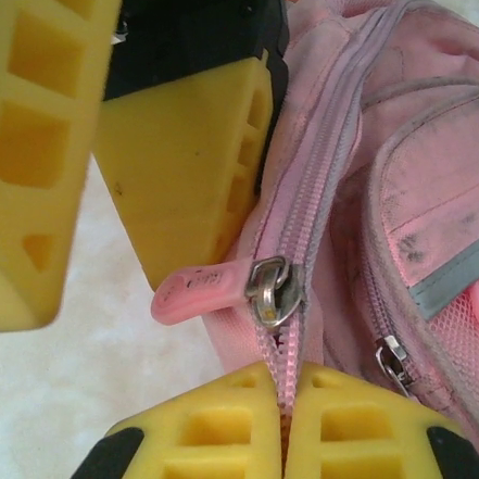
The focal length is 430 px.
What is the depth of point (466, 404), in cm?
11.5
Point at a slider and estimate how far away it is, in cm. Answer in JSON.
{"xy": [274, 289], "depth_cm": 8.0}
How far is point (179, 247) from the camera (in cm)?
10.8
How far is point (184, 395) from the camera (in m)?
0.074
